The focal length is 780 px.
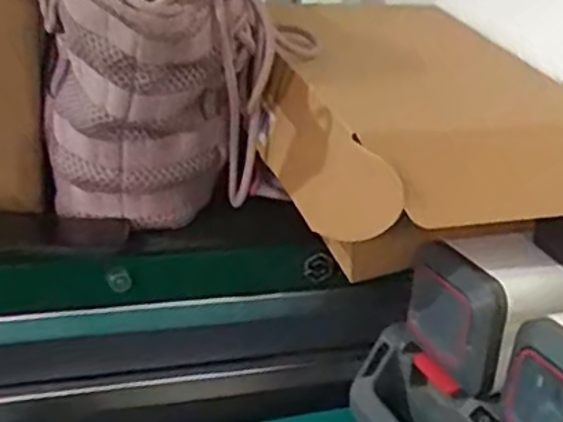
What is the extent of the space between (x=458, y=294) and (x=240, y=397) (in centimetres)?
26.8

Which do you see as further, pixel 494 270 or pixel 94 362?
pixel 94 362

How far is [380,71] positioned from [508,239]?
0.207 metres

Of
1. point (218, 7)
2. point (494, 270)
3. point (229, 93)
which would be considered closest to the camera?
point (494, 270)

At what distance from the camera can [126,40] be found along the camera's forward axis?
56.0 centimetres

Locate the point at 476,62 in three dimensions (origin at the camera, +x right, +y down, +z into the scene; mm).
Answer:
(180, -136, 724)

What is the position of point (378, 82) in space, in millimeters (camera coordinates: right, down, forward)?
(90, -119, 726)

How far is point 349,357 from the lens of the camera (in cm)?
75.5

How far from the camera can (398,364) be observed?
650 millimetres

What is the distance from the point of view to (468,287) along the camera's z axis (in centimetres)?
56.5

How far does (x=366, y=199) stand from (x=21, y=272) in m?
0.277

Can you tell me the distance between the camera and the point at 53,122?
0.658 metres

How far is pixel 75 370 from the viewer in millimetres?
681

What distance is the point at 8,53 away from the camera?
65.1cm

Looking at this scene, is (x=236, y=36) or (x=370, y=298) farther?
(x=370, y=298)

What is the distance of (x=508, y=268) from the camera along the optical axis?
22.38 inches

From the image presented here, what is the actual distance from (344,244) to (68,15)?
271mm

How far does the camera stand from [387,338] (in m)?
0.651

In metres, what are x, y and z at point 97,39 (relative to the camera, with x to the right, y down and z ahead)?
(-0.136, -0.126, 0.586)

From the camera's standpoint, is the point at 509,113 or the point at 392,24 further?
the point at 392,24

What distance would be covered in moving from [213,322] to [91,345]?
0.107 metres

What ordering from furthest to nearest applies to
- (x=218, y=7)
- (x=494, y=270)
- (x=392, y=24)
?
(x=392, y=24) > (x=218, y=7) > (x=494, y=270)

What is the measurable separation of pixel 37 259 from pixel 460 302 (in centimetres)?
33.0
